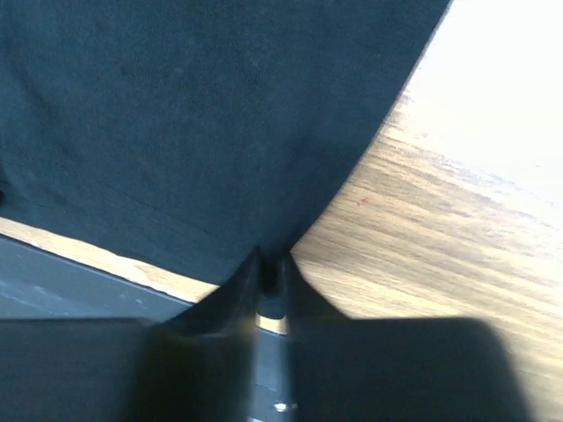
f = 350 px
Between the surface at (464, 276) and the surface at (510, 300), the distance is 2.3 cm.
The surface at (510, 300) sits 14.0 cm from the camera.
Of the surface at (456, 24) and the surface at (205, 282), the camera is farther from the surface at (205, 282).
